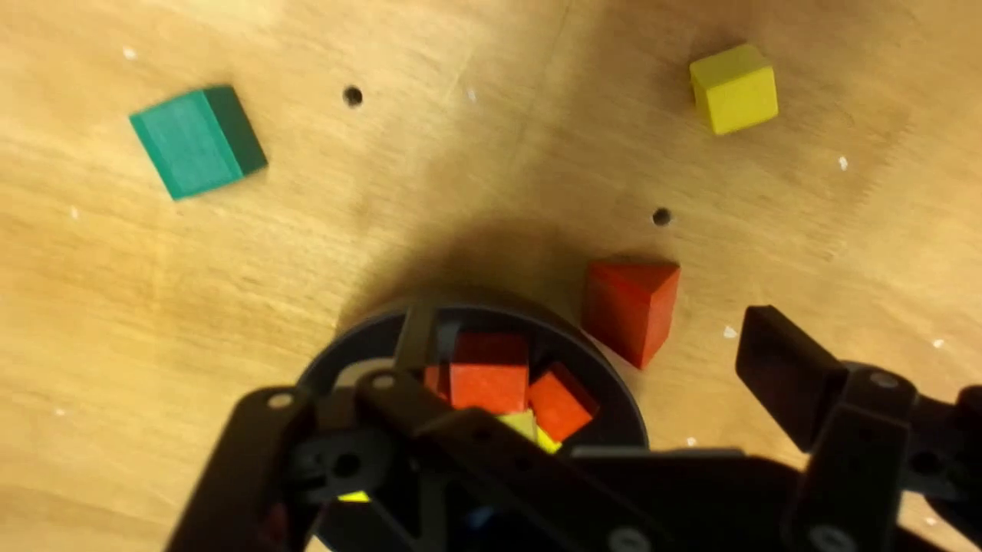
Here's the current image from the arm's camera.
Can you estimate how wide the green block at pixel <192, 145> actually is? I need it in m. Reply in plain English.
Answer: Measured across, the green block at pixel <192, 145> comes to 0.045 meters.
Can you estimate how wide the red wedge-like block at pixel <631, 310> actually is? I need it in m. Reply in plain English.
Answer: Measured across, the red wedge-like block at pixel <631, 310> comes to 0.044 meters.
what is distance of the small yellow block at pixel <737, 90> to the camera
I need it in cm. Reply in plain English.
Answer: The camera sees the small yellow block at pixel <737, 90> at a depth of 23.6 centimeters.
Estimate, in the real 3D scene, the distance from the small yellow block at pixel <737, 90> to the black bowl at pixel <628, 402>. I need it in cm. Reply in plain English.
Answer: The 3D distance between the small yellow block at pixel <737, 90> and the black bowl at pixel <628, 402> comes to 14.4 centimeters.
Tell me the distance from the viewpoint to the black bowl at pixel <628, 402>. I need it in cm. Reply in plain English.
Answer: From where the picture was taken, the black bowl at pixel <628, 402> is about 25.9 centimeters away.
